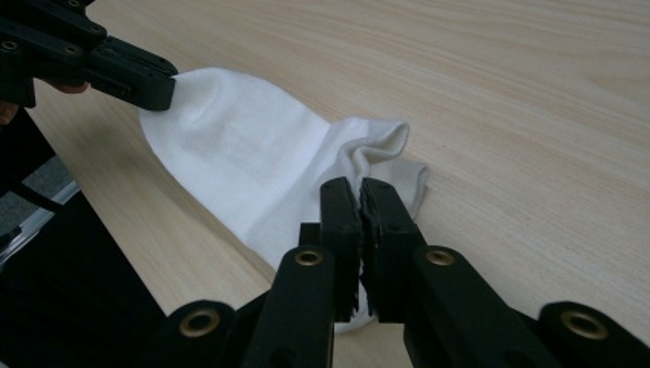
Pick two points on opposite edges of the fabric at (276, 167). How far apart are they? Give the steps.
Actual span ≈ 8.6 cm
Opposite edges: (252, 249), (297, 101)
Span in the image = √((297 − 252)² + (249 − 101)²) = 155 px
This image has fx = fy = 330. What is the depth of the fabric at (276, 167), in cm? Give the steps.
Distance = focal length × actual span / span in the image = 330 × 8.6 / 155 = 18.3 cm
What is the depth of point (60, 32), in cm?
17.4
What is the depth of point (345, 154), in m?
0.121
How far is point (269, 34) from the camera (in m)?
0.275
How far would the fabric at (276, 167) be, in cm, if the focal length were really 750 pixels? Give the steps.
Distance = focal length × actual span / span in the image = 750 × 8.6 / 155 = 41.6 cm
